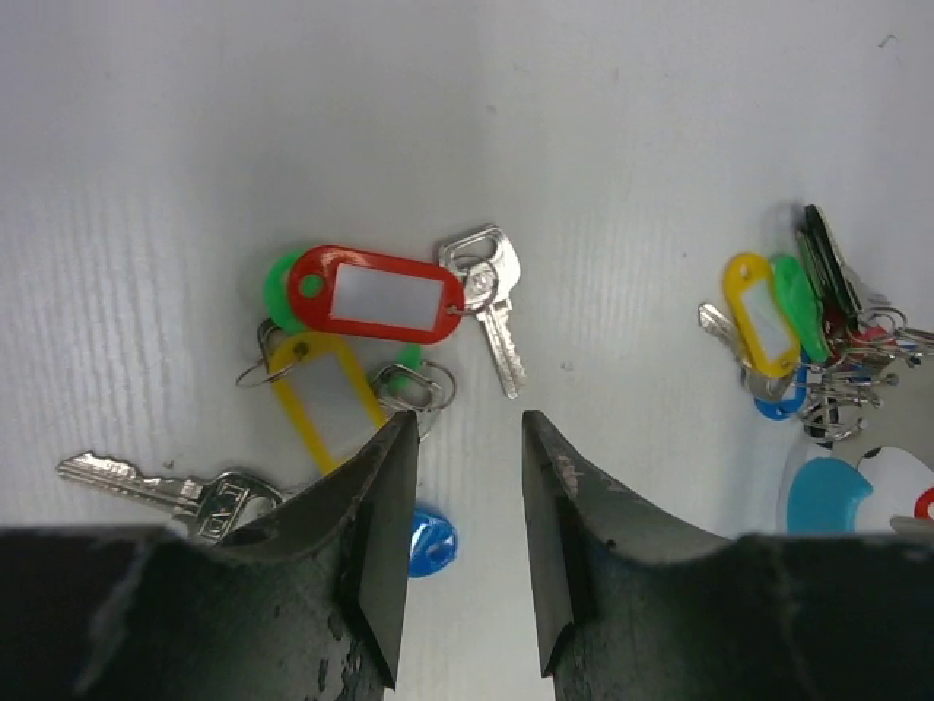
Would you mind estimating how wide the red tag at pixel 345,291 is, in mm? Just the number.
22

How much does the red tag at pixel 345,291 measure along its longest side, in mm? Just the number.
44

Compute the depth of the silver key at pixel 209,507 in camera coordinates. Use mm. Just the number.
148

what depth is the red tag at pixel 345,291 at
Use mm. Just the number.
145

